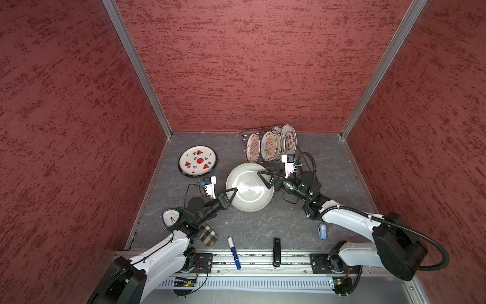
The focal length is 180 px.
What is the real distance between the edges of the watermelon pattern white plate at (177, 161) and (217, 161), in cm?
23.1
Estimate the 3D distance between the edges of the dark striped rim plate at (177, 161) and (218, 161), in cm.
23.7
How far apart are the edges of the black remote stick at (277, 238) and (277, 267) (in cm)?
10.7
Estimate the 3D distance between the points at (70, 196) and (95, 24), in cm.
62.0
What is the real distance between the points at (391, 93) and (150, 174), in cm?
133.2
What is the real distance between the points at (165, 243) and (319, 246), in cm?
62.9
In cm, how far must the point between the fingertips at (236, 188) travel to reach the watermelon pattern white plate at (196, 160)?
40.2
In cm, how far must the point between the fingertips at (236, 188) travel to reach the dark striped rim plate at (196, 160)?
40.2
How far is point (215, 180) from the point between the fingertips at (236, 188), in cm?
10.0
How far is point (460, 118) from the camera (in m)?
0.592
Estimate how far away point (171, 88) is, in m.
1.026
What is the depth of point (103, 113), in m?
0.711
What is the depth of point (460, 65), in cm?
59.7
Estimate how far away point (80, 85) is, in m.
0.612
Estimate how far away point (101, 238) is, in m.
0.695
